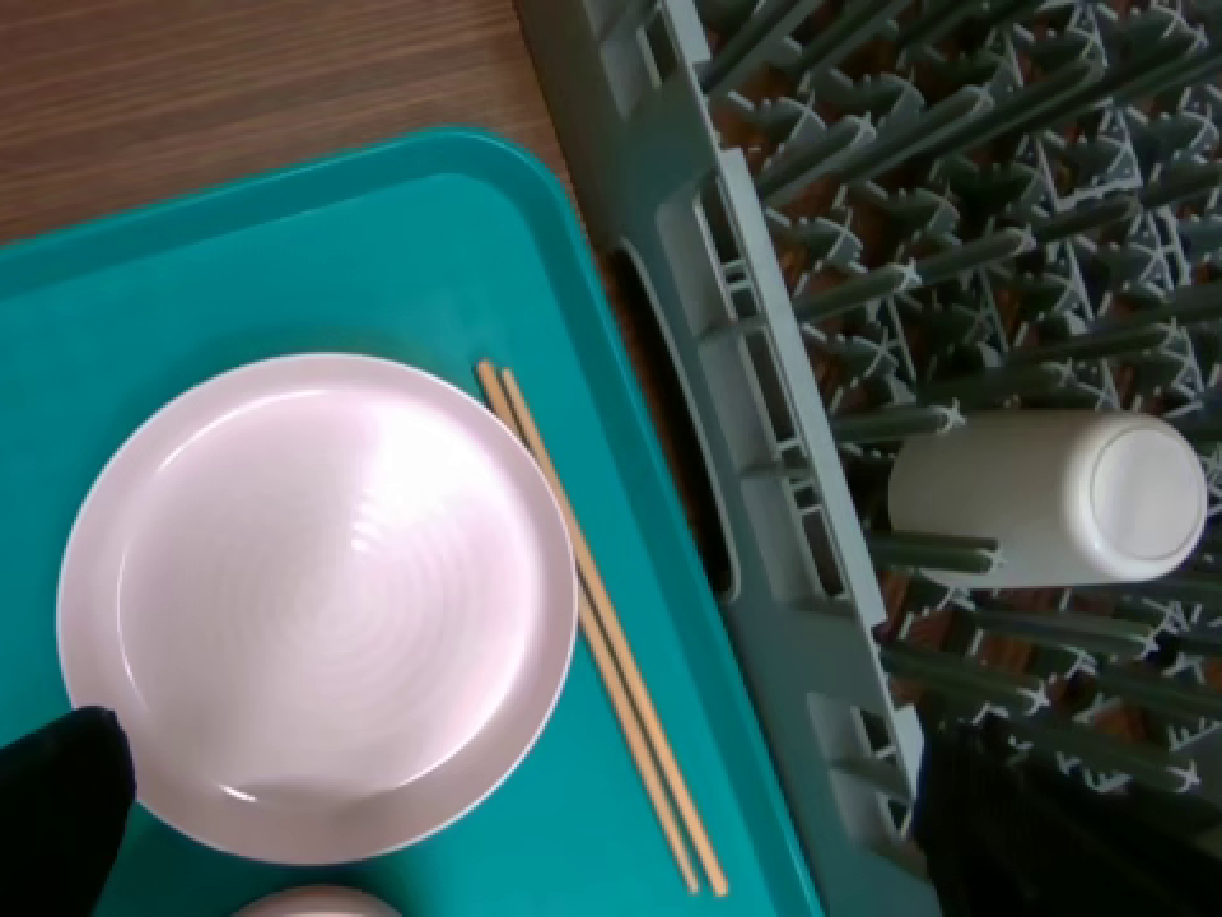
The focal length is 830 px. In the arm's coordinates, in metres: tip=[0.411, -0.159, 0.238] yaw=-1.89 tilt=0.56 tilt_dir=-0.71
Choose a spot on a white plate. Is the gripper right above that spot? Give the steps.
White plate: pixel (316, 612)
Going straight down, the gripper lands at: (382, 582)
Error right in the image ≈ -0.025 m
Error up in the image ≈ -0.011 m
Image right, in the arm's axes = (cos(yaw), sin(yaw)) = (cos(-1.89), sin(-1.89)) = (-0.314, -0.949)
Image up, in the arm's axes = (-sin(yaw), cos(yaw)) = (0.949, -0.314)
Move = error right * image right + error up * image up = -0.025 * (-0.314, -0.949) + (-0.011) * (0.949, -0.314) = (-0.003, 0.027) m
Target = tip + move = (0.411, -0.159) + (-0.003, 0.027) = (0.408, -0.132) m
Length of the move = sqrt((-0.003)^2 + 0.027^2) = 0.027 m
Lined up (within 0.02 m)? 0.027 >= 0.02, so no
